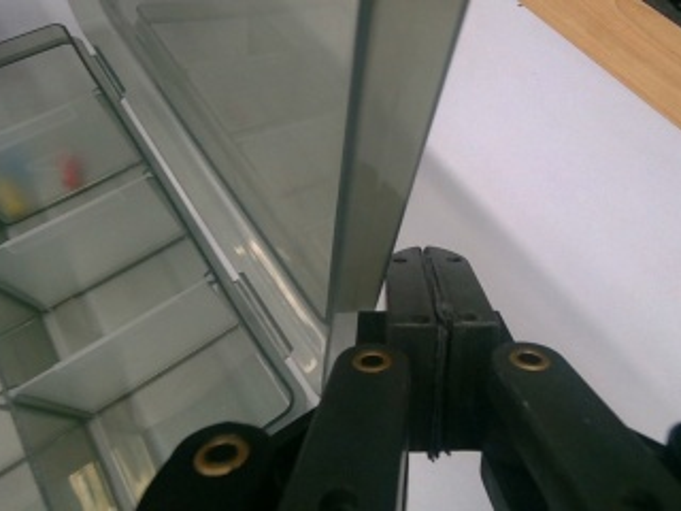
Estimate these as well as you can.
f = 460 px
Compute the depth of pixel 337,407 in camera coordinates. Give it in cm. 6.1 centimeters
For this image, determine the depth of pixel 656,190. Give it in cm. 20.6 centimeters
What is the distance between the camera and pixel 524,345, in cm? 7.1 centimeters
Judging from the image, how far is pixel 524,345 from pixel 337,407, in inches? 1.2 inches
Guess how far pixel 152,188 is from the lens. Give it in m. 0.170 meters
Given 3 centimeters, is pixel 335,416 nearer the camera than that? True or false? false
